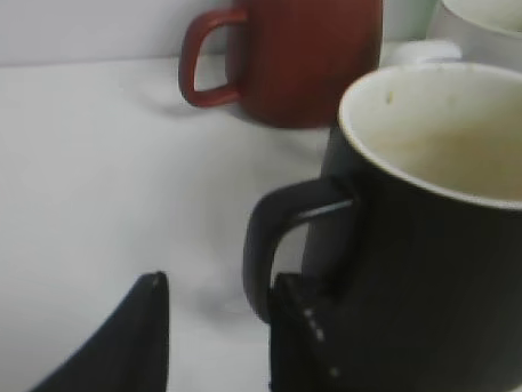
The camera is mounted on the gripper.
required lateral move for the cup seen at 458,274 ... right
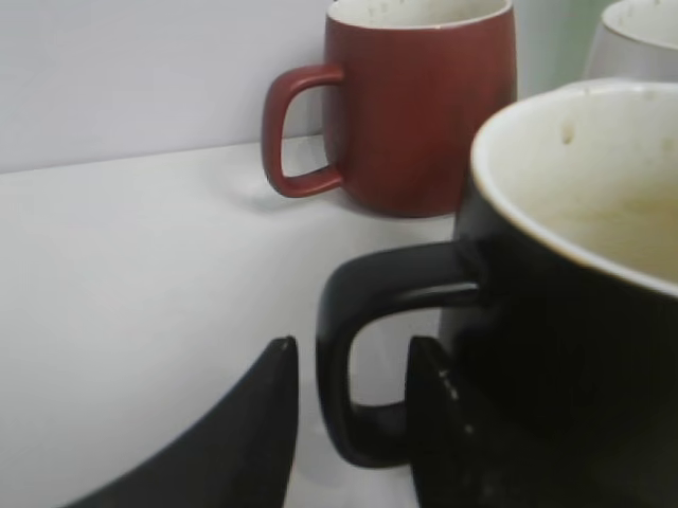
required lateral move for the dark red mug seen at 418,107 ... right
